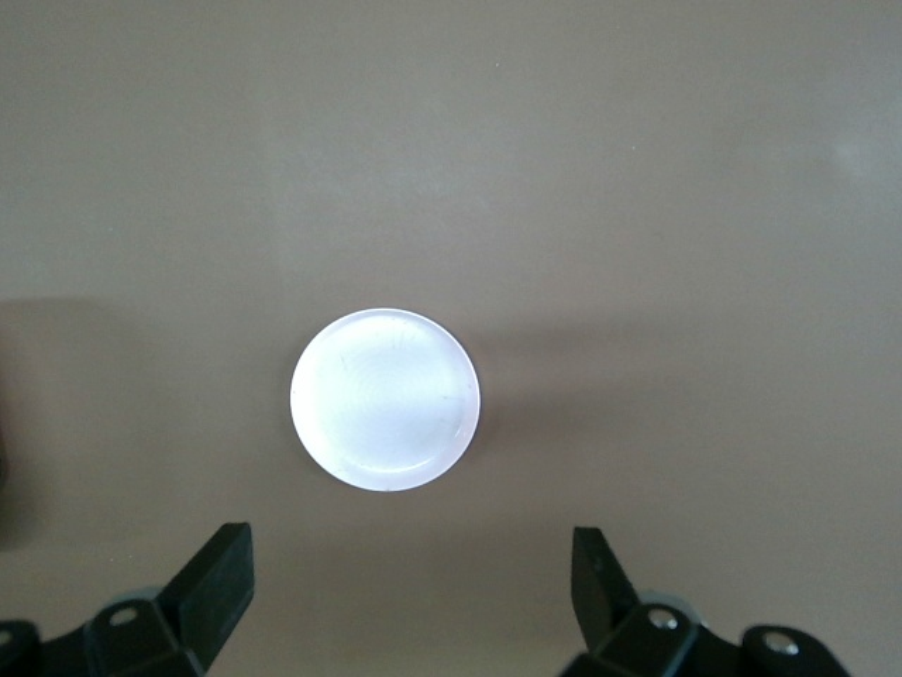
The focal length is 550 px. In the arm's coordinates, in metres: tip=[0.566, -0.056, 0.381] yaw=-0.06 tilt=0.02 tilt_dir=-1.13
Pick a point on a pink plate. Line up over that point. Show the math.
Pink plate: at (382, 401)
Going straight down, the gripper lands at: (436, 350)
Offset right in the image ~ -0.055 m
Offset up in the image ~ -0.051 m
Image right, in the arm's axes = (cos(yaw), sin(yaw)) = (cos(-0.06), sin(-0.06)) = (0.998, -0.060)
Image up, in the arm's axes = (-sin(yaw), cos(yaw)) = (0.060, 0.998)
Move = offset right * image right + offset up * image up = -0.055 * (0.998, -0.060) + (-0.051) * (0.060, 0.998) = (-0.058, -0.048) m
Target = tip + move = (0.566, -0.056) + (-0.058, -0.048) = (0.508, -0.104) m
Length of the move = sqrt((-0.058)**2 + (-0.048)**2) = 0.075 m
Lined up already (within 0.02 m)? 0.075 >= 0.02, so no
